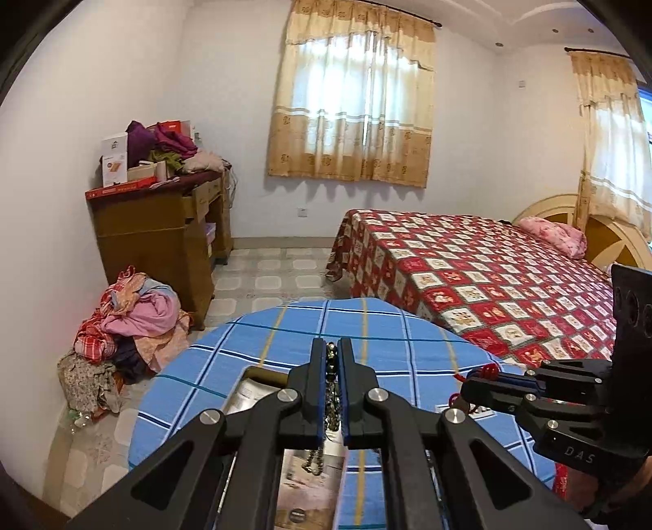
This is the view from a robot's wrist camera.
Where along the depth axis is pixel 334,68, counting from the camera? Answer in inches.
60.7 in.
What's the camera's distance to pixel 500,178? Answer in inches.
84.7 in.
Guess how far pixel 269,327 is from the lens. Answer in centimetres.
42.7 cm.
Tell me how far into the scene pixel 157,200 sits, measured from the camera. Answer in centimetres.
88.1 cm.
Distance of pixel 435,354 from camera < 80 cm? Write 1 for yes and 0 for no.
1
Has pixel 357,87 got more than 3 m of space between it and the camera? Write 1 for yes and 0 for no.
0
